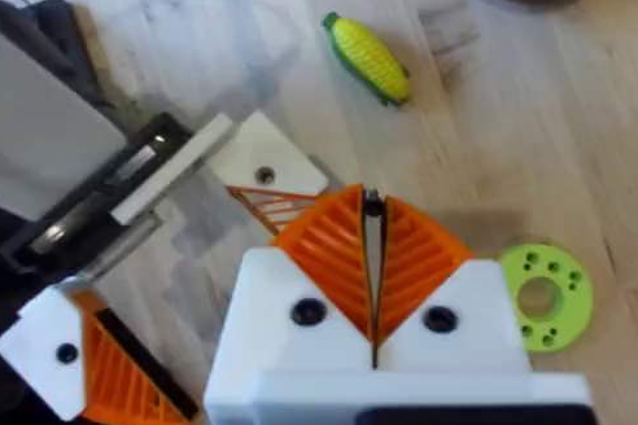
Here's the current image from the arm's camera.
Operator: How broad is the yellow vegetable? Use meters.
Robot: Close to 0.036 m.
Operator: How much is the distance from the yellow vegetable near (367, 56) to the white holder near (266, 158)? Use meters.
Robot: approx 0.183 m
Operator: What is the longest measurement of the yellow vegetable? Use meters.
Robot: 0.099 m or so.
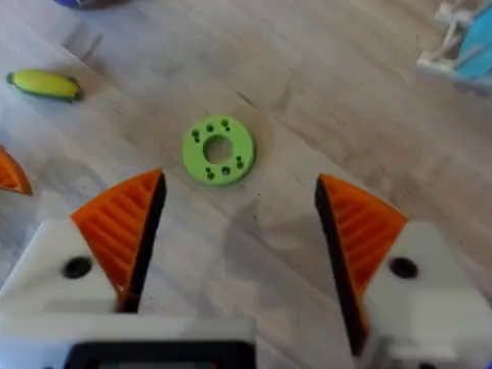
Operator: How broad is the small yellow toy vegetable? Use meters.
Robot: Close to 0.036 m.
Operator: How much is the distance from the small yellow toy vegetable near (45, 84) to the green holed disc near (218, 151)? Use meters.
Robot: approx 0.241 m
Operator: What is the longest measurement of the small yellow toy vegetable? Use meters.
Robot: 0.100 m or so.
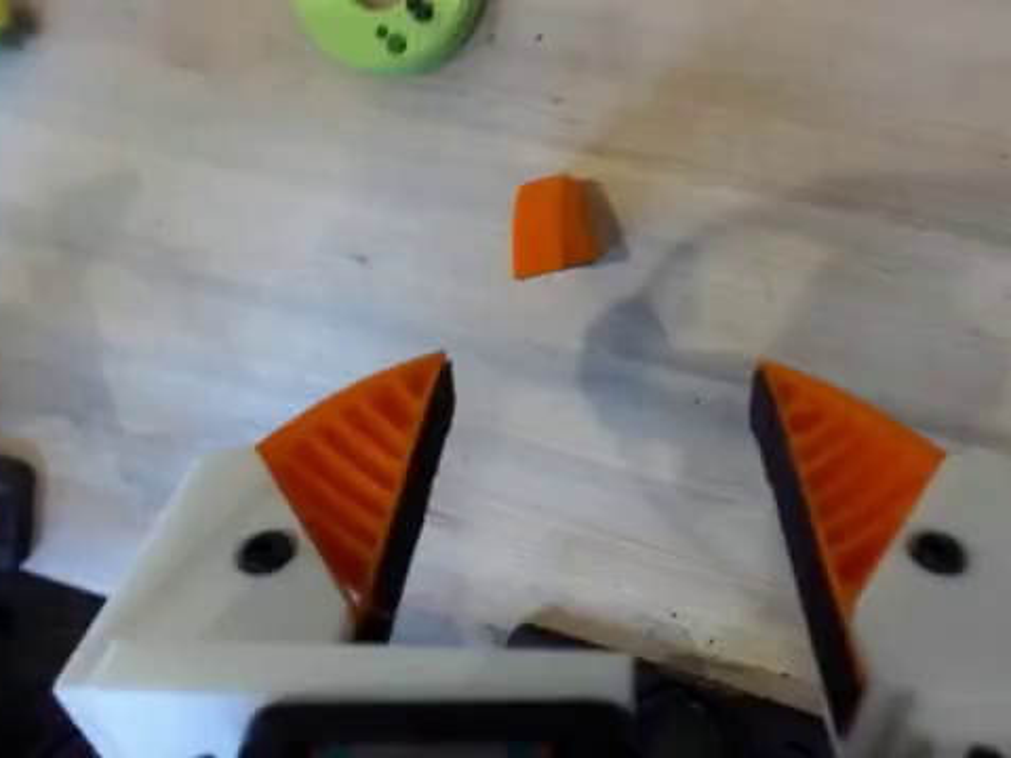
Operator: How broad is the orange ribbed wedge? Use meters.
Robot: Close to 0.035 m.
